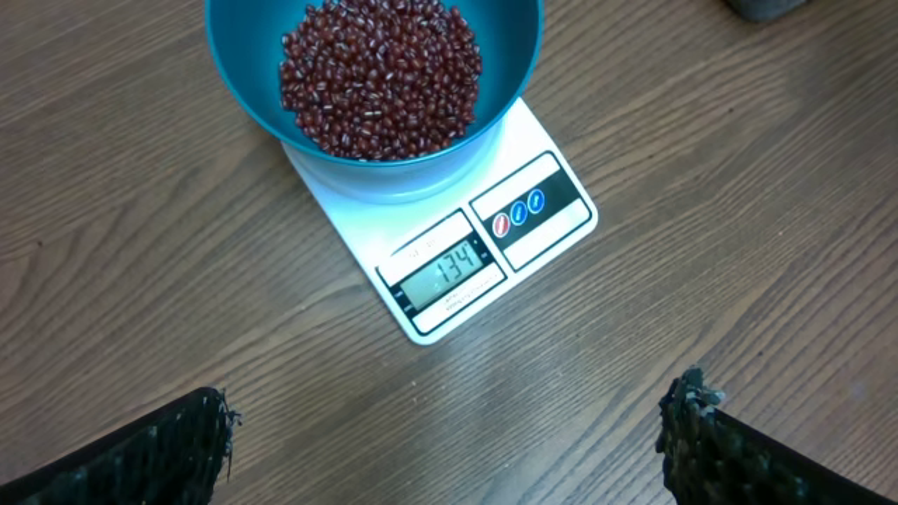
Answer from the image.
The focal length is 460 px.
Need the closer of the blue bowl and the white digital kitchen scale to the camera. the blue bowl
